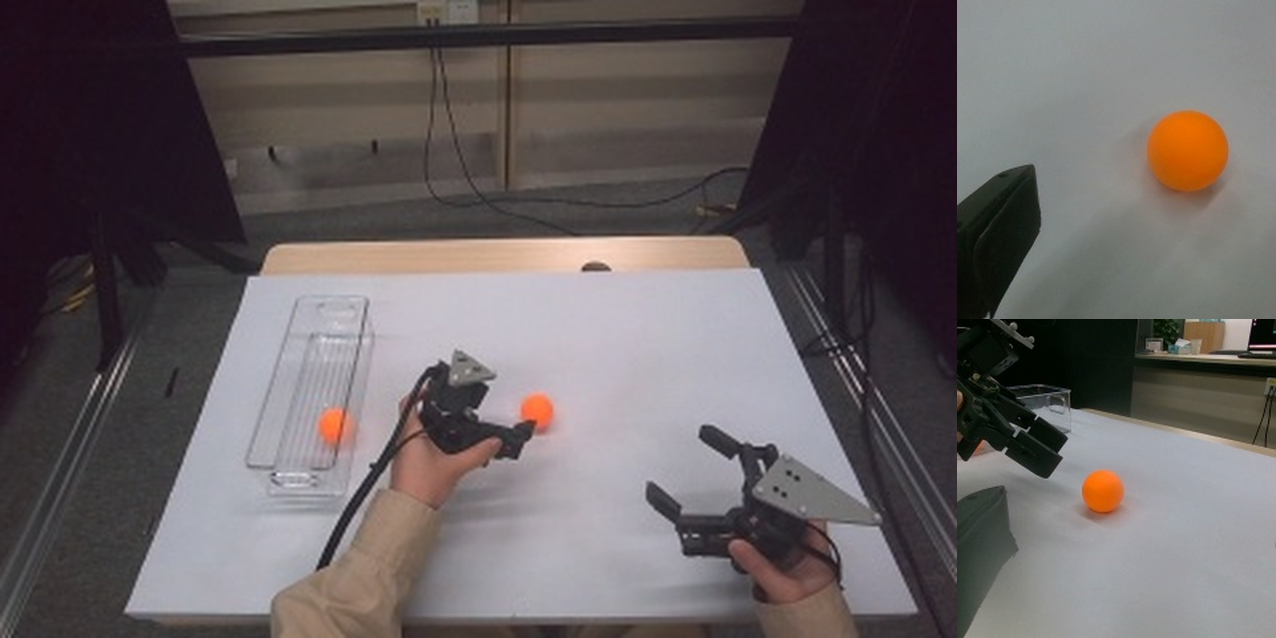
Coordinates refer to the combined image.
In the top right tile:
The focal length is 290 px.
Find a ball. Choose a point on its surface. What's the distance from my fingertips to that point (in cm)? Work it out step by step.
Where the fingertips would meet: pixel (1158, 179), depth ≈ 11.4 cm
Ball: pixel (1189, 151), depth ≈ 12.8 cm
Ahead = object depth - fingertip depth = 12.8 - 11.4 = 1.4 cm
Right of the fingertips ≈ 1.5 cm
Down from the fingertips ≈ -1.1 cm
Total distance = sqrt(ahead^2 + right^2 + down^2) = sqrt(1.4^2 + 1.5^2 + (-1.1)^2) = 2.3 cm
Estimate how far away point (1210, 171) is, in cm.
13.1
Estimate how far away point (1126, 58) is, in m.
0.21
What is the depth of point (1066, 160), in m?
0.16
